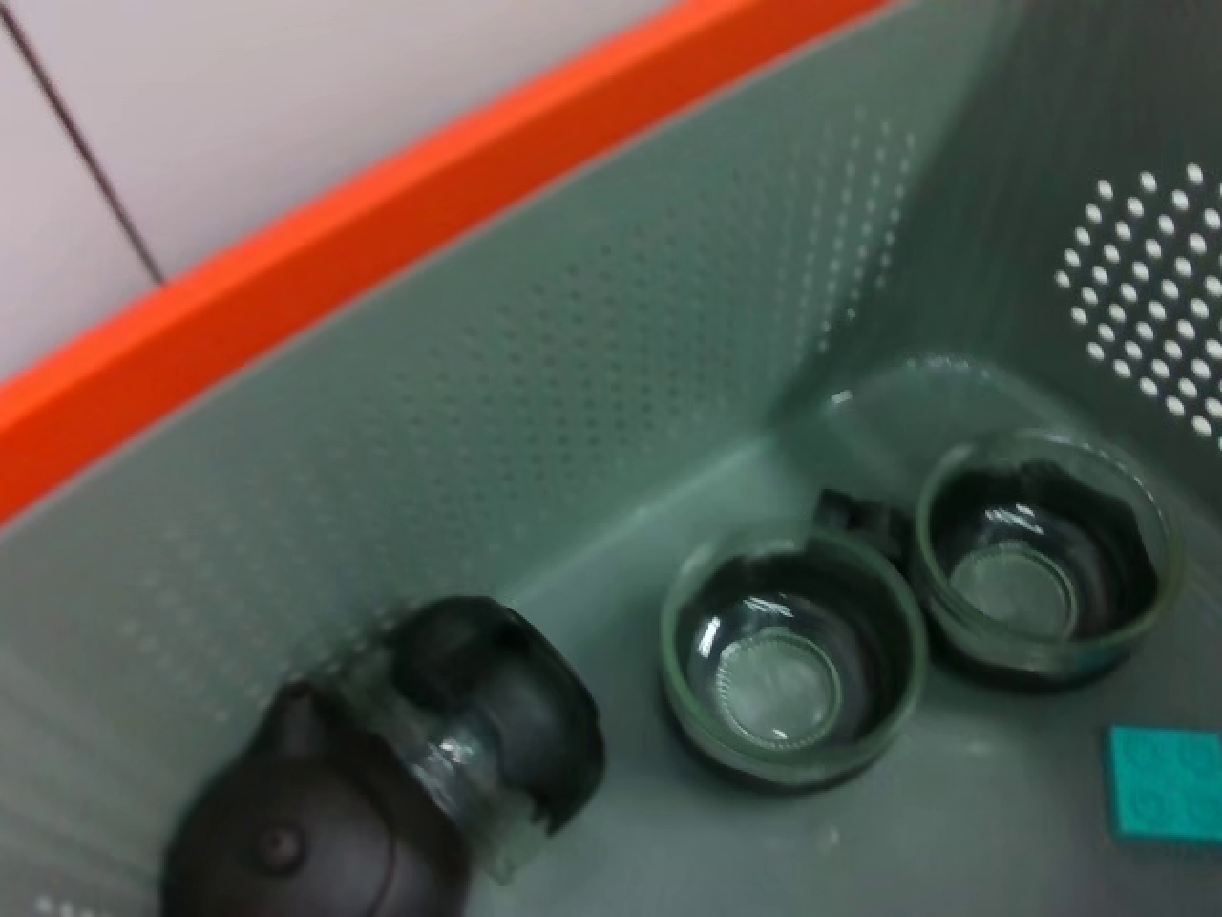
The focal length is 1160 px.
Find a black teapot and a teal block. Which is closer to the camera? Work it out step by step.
Black teapot: pixel (361, 803), depth ~ 30.7 cm
Teal block: pixel (1165, 782), depth ~ 33.9 cm
Compare the depths: 30.7 < 33.9
Closer: black teapot
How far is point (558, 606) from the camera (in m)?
0.39
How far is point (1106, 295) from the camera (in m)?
0.36
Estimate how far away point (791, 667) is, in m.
0.37
